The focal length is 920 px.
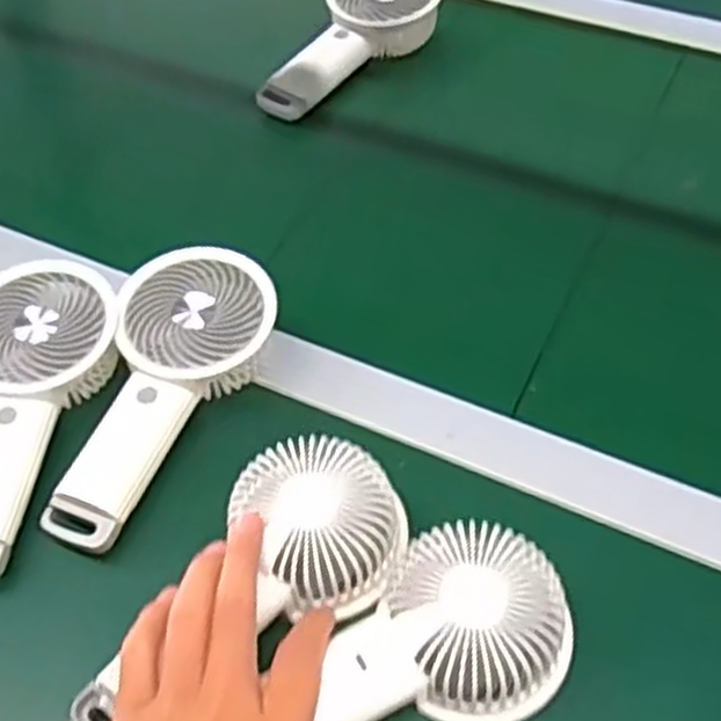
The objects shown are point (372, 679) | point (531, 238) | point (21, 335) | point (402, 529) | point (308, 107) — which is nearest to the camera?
point (372, 679)

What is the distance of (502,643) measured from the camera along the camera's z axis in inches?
15.42

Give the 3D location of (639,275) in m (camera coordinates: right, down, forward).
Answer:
(0.177, -0.053, 0.599)

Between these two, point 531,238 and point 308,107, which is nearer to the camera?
point 531,238

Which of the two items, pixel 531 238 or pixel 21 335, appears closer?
pixel 21 335

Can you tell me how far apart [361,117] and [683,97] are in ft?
0.798

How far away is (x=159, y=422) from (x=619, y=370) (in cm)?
26.8

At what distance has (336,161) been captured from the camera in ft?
2.263

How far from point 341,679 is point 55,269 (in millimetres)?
292

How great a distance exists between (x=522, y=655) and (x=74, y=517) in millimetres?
230

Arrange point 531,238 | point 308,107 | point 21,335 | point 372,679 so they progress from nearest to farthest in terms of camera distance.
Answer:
point 372,679 → point 21,335 → point 531,238 → point 308,107

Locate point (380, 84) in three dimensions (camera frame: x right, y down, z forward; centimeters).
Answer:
(1.5, -21.7, 74.1)

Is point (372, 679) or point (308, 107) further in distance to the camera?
point (308, 107)

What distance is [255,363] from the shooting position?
531 mm

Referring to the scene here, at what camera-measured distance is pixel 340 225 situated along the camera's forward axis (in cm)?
64.8

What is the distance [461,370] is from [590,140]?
0.817ft

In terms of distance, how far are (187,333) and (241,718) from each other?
8.74 inches

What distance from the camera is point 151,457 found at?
481mm

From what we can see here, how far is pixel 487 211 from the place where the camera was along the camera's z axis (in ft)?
2.149

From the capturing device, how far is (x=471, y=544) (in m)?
0.425

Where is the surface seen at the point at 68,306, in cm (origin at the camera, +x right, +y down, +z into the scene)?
(-16.5, -3.0, 51.7)

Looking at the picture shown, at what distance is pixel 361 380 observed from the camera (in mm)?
521

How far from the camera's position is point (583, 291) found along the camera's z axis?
587 mm
